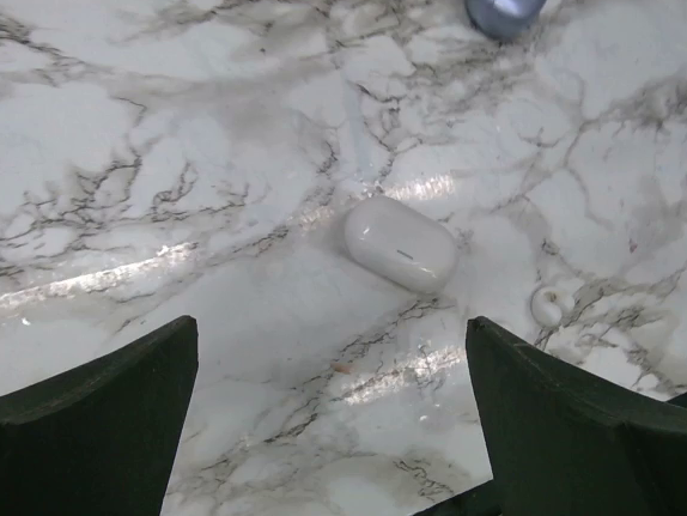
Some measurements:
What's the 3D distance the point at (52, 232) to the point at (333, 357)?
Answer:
15.3 cm
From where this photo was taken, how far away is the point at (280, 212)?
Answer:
25.6 cm
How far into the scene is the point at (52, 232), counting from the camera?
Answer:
22.7 cm
